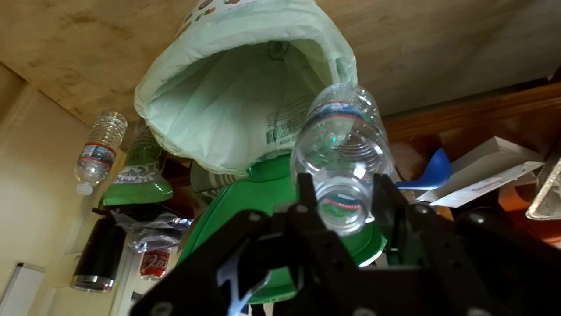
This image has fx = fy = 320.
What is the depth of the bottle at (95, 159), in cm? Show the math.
Actual span ≈ 19.9 cm
Endpoints: (80, 194), (117, 112)
Apparent span = √((117 - 80)² + (194 - 112)²) = 90 px
Depth = focal length · actual span / apparent span = 320 · 19.9 / 90 = 70.8 cm
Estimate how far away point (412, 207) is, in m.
0.127
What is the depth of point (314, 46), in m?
0.350
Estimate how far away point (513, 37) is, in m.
0.562
